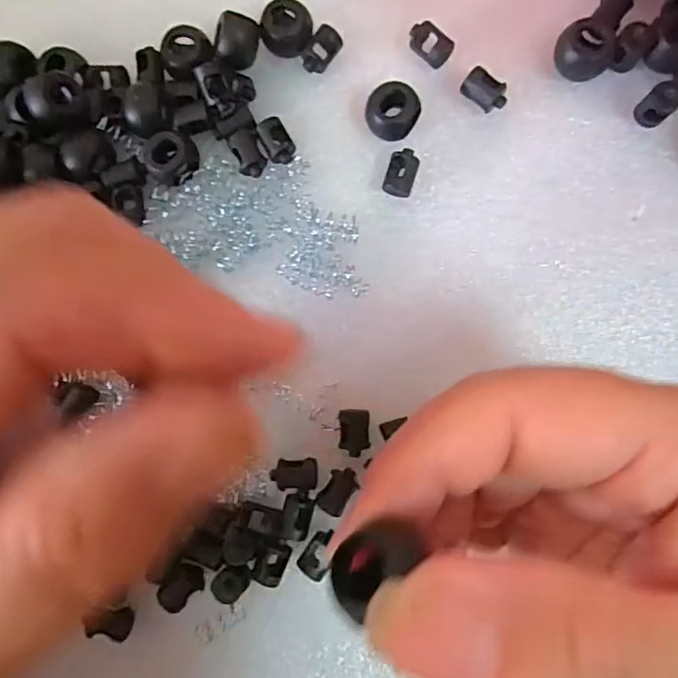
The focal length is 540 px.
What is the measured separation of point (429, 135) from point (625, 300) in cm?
8.4

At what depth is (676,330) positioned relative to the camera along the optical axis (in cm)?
17.0

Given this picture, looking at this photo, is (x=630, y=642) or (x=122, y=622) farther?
(x=122, y=622)

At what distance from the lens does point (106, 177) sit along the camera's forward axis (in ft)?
0.599

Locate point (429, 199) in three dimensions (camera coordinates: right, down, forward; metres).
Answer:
(0.030, -0.047, 0.182)

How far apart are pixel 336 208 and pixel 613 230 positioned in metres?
0.091

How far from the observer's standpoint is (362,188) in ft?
0.599

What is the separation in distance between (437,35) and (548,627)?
17.5 centimetres

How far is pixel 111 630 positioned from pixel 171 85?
0.587 feet

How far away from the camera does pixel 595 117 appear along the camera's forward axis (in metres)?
0.180

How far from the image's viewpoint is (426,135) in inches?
7.26

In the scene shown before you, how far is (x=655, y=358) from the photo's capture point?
0.170 meters

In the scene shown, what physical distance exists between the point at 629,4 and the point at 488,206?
77mm

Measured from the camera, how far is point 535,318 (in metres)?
0.173

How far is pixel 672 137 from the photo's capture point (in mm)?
176

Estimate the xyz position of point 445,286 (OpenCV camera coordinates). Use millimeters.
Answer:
(35, -17, 177)

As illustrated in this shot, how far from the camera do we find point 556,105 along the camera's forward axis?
18.1 centimetres

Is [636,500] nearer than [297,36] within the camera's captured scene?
Yes

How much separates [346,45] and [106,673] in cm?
22.3

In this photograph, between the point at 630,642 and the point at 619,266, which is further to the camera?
the point at 619,266

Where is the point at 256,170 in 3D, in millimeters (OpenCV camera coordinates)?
(-28, -57, 182)
